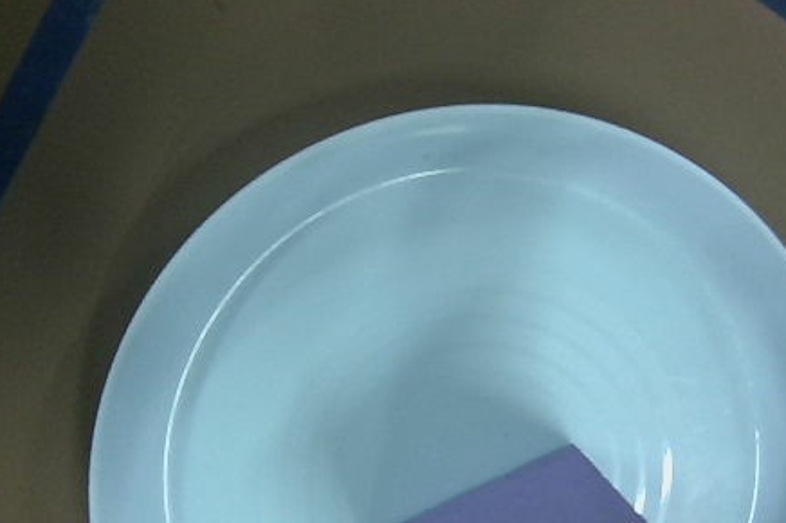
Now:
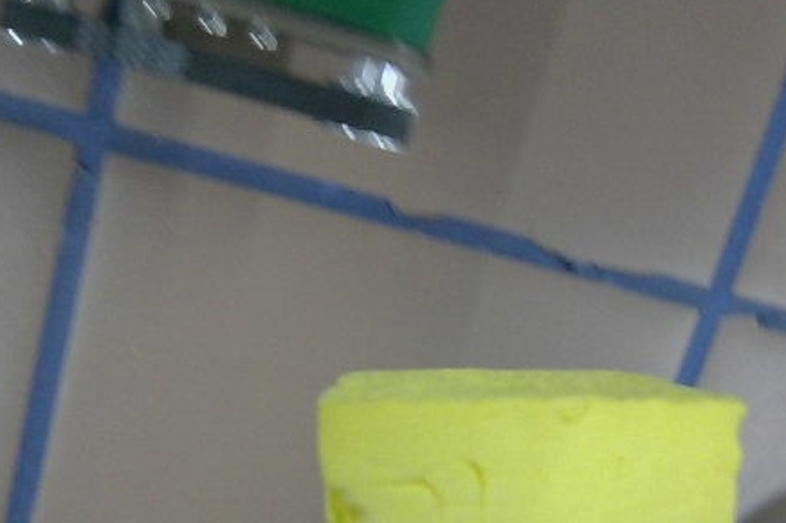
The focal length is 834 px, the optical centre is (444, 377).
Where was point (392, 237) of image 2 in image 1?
out of view
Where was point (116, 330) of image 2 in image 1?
out of view
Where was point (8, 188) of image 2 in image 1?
out of view
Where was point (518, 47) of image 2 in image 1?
out of view
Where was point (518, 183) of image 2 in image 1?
out of view
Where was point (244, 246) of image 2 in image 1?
out of view
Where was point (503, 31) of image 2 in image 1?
out of view
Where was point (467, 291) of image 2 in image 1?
out of view
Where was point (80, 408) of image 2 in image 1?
out of view
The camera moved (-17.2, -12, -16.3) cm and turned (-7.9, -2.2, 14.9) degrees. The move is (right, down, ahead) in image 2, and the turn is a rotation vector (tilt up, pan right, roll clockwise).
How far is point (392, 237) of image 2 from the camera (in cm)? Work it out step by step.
In image 1: out of view, so can't triangulate
Depth ≈ 31.3 cm
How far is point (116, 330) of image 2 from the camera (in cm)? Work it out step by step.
In image 1: out of view, so can't triangulate
Depth ≈ 31.1 cm
